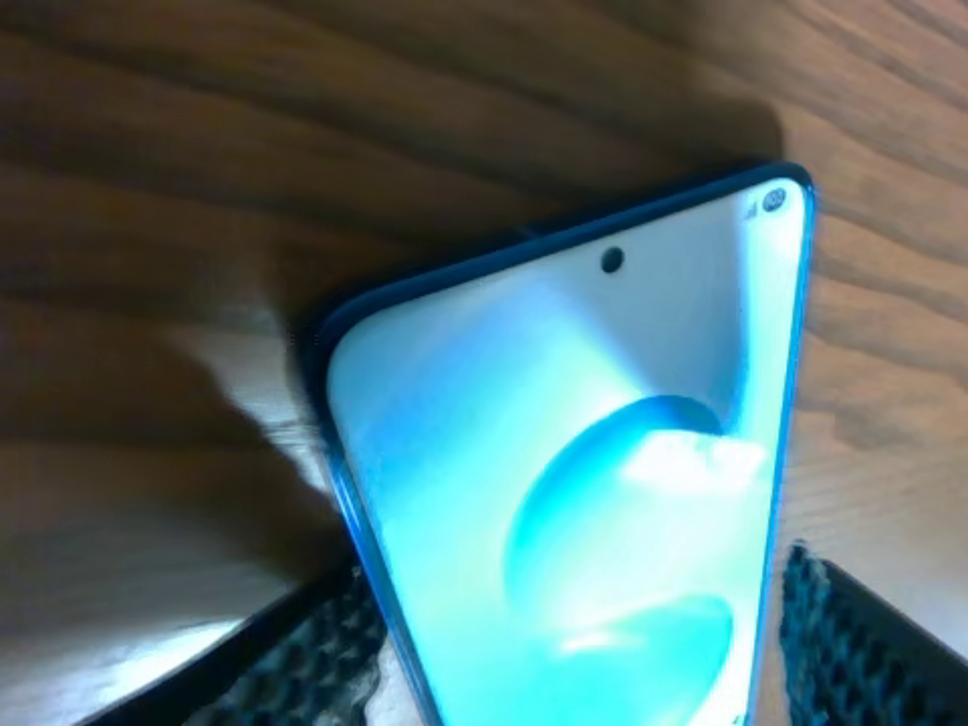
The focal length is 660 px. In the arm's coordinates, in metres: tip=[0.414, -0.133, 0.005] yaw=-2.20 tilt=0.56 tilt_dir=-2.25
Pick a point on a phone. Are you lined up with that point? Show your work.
Phone: at (547, 384)
Spot straight below the gripper: (555, 569)
Gap right in the image ≈ -0.001 m
Gap up in the image ≈ 0.033 m
Image right, in the arm's axes = (cos(yaw), sin(yaw)) = (cos(-2.20), sin(-2.20)) = (-0.589, -0.808)
Image up, in the arm's axes = (-sin(yaw), cos(yaw)) = (0.808, -0.589)
Move = gap right * image right + gap up * image up = -0.001 * (-0.589, -0.808) + 0.033 * (0.808, -0.589) = (0.027, -0.019) m
New position = tip + move = (0.414, -0.133) + (0.027, -0.019) = (0.441, -0.152) m
Distance to move = sqrt(0.027^2 + (-0.019)^2) = 0.033 m
Lined up (within 0.02 m)? 0.033 >= 0.02, so no
